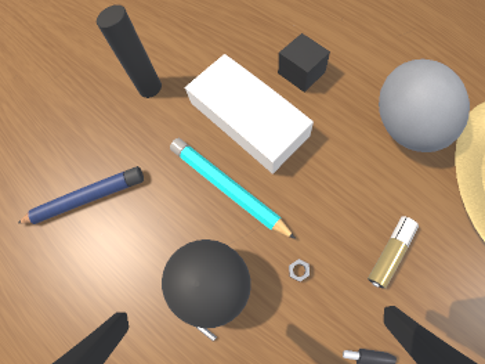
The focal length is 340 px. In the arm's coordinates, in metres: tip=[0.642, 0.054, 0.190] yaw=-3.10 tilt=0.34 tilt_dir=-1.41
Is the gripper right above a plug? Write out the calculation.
Plug: at (370, 357)
Where the gripper would land: (262, 304)
Error right in the image ≈ 0.069 m
Error up in the image ≈ -0.040 m
Image right, in the arm's axes = (cos(yaw), sin(yaw)) = (cos(-3.10), sin(-3.10)) = (-0.999, -0.042)
Image up, in the arm's axes = (-sin(yaw), cos(yaw)) = (0.042, -0.999)
Move = error right * image right + error up * image up = 0.069 * (-0.999, -0.042) + (-0.040) * (0.042, -0.999) = (-0.071, 0.037) m
New position = tip + move = (0.642, 0.054) + (-0.071, 0.037) = (0.571, 0.091) m
Length of the move = sqrt((-0.071)^2 + 0.037^2) = 0.080 m
Lined up (within 0.02 m)? 0.080 >= 0.02, so no
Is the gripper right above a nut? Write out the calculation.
Nut: at (301, 263)
Where the gripper would land: (262, 304)
Error right in the image ≈ 0.026 m
Error up in the image ≈ 0.026 m
Image right, in the arm's axes = (cos(yaw), sin(yaw)) = (cos(-3.10), sin(-3.10)) = (-0.999, -0.042)
Image up, in the arm's axes = (-sin(yaw), cos(yaw)) = (0.042, -0.999)
Move = error right * image right + error up * image up = 0.026 * (-0.999, -0.042) + 0.026 * (0.042, -0.999) = (-0.025, -0.027) m
New position = tip + move = (0.642, 0.054) + (-0.025, -0.027) = (0.617, 0.027) m
Length of the move = sqrt((-0.025)^2 + (-0.027)^2) = 0.037 m
Lined up (within 0.02 m)? 0.037 >= 0.02, so no
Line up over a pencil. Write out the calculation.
Pencil: at (230, 187)
Where the gripper would land: (262, 304)
Error right in the image ≈ -0.020 m
Error up in the image ≈ 0.078 m
Image right, in the arm's axes = (cos(yaw), sin(yaw)) = (cos(-3.10), sin(-3.10)) = (-0.999, -0.042)
Image up, in the arm's axes = (-sin(yaw), cos(yaw)) = (0.042, -0.999)
Move = error right * image right + error up * image up = -0.020 * (-0.999, -0.042) + 0.078 * (0.042, -0.999) = (0.023, -0.077) m
New position = tip + move = (0.642, 0.054) + (0.023, -0.077) = (0.665, -0.023) m
Length of the move = sqrt(0.023^2 + (-0.077)^2) = 0.080 m
Lined up before moving (within 0.02 m)? 0.080 >= 0.02, so no
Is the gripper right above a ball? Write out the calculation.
Ball: at (206, 284)
Where the gripper would land: (262, 304)
Error right in the image ≈ -0.027 m
Error up in the image ≈ 0.014 m
Image right, in the arm's axes = (cos(yaw), sin(yaw)) = (cos(-3.10), sin(-3.10)) = (-0.999, -0.042)
Image up, in the arm's axes = (-sin(yaw), cos(yaw)) = (0.042, -0.999)
Move = error right * image right + error up * image up = -0.027 * (-0.999, -0.042) + 0.014 * (0.042, -0.999) = (0.028, -0.013) m
New position = tip + move = (0.642, 0.054) + (0.028, -0.013) = (0.670, 0.041) m
Length of the move = sqrt(0.028^2 + (-0.013)^2) = 0.031 m
Lined up (within 0.02 m)? 0.031 >= 0.02, so no
